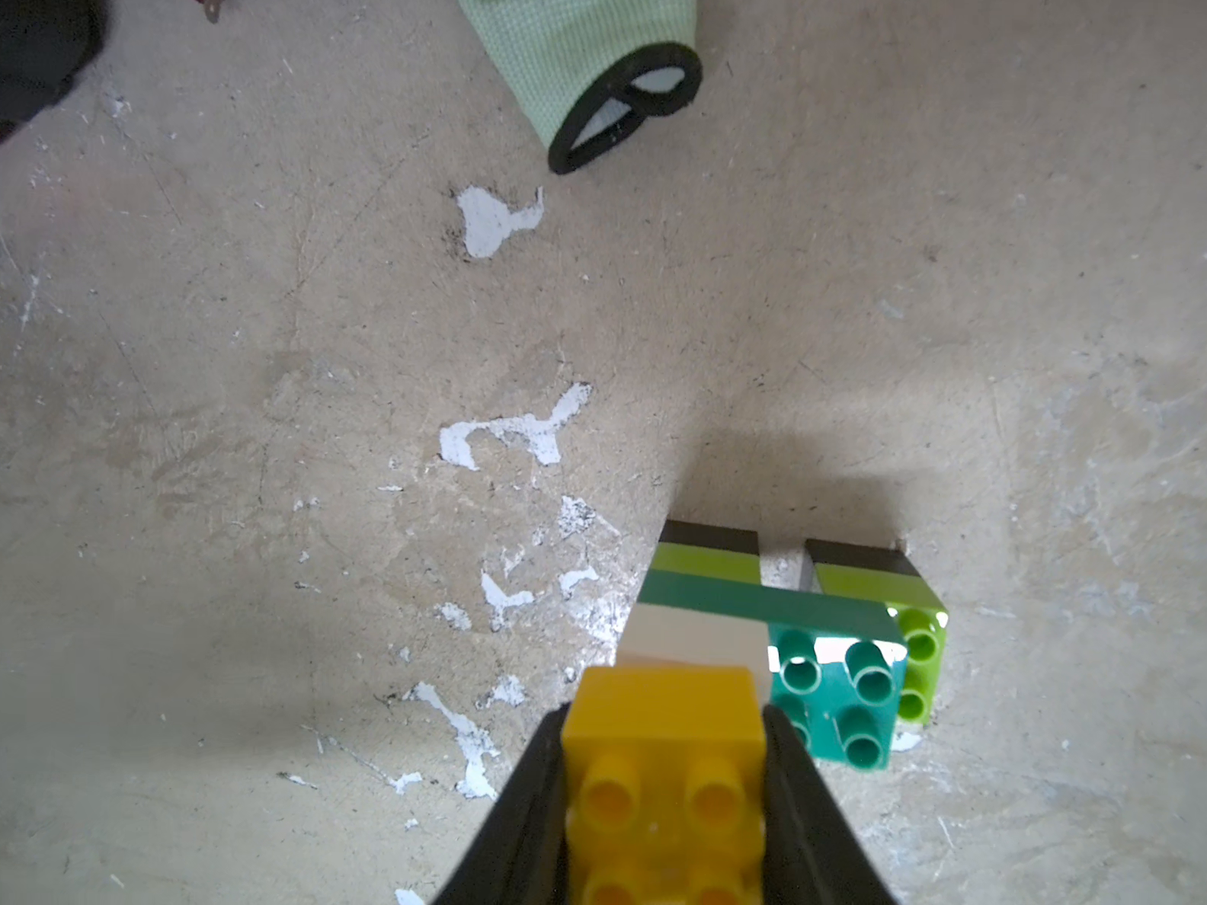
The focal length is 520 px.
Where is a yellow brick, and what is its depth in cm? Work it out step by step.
Pixel: (663, 728)
Opposite edges: (567, 785), (760, 785)
Apparent size = 760 − 567 = 193 px
Real size ≈ 2.9 cm
Depth = focal length × real size ÷ apparent size = 520 × 2.9 ÷ 193 = 7.8 cm
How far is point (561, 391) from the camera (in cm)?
17.8
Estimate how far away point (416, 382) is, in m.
0.185
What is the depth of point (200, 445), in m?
0.204
